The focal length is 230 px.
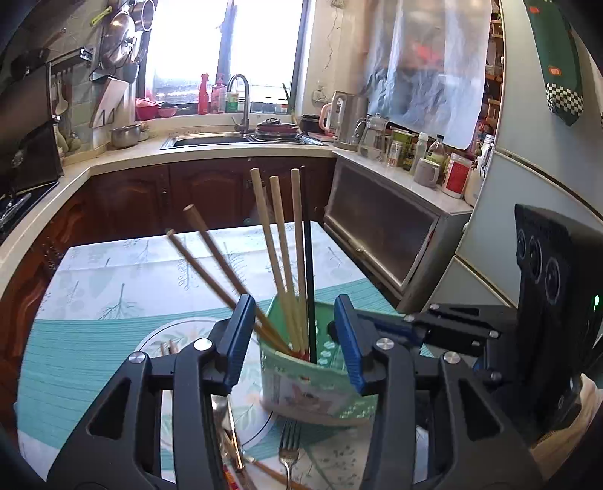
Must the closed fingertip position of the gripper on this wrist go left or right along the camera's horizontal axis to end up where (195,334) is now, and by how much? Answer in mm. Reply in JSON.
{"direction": "left", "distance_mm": 148}

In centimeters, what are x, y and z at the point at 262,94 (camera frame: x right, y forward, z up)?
(-24.7, 129.6, 96.2)

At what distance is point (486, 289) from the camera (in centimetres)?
48.0

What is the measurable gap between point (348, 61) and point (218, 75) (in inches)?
33.61

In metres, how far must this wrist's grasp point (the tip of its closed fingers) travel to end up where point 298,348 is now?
0.048

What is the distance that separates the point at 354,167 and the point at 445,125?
48.7 cm

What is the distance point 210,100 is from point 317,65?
725 millimetres

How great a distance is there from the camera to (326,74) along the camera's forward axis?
1247 millimetres

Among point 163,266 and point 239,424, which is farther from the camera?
point 163,266

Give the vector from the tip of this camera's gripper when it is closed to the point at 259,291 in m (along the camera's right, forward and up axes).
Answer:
(-0.067, 0.249, -0.052)

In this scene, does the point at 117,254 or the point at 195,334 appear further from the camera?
the point at 117,254

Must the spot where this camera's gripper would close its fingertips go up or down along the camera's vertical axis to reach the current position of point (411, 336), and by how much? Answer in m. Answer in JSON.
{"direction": "down", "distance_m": 0.028}

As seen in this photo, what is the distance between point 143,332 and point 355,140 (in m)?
1.092

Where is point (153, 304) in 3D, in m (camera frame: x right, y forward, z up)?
(-0.238, 0.310, -0.105)

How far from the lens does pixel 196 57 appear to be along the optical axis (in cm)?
99.9

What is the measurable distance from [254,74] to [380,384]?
64.90 inches

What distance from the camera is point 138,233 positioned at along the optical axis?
795 millimetres

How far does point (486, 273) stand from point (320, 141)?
97.9 centimetres

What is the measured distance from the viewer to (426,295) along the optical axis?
73.4 cm

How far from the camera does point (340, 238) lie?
1.000 meters

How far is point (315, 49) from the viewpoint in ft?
3.736

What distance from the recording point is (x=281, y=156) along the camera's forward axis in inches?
35.97

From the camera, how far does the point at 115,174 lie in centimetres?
63.5

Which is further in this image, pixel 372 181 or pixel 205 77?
pixel 205 77

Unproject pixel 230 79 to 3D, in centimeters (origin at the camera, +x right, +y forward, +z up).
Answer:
(-38.7, 102.6, 89.8)

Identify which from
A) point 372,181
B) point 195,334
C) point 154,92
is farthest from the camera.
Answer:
point 154,92

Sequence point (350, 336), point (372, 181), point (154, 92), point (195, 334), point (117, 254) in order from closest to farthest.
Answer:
point (350, 336) → point (195, 334) → point (117, 254) → point (372, 181) → point (154, 92)
